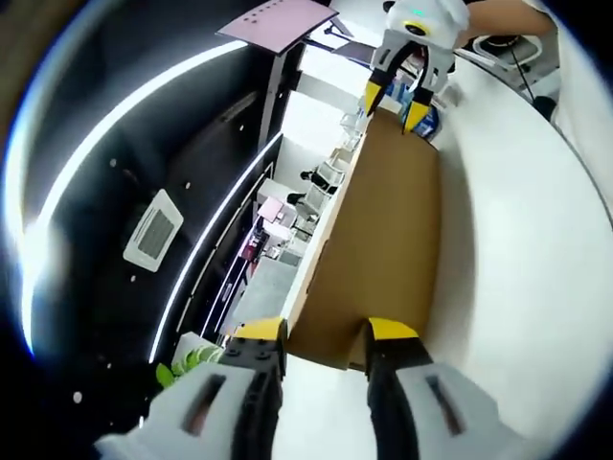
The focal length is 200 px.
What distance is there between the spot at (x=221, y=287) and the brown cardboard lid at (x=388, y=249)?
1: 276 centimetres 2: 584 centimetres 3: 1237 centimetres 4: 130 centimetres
2
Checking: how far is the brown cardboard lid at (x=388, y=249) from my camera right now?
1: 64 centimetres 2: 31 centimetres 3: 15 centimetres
3
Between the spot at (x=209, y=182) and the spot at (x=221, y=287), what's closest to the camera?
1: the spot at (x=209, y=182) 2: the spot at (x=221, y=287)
1
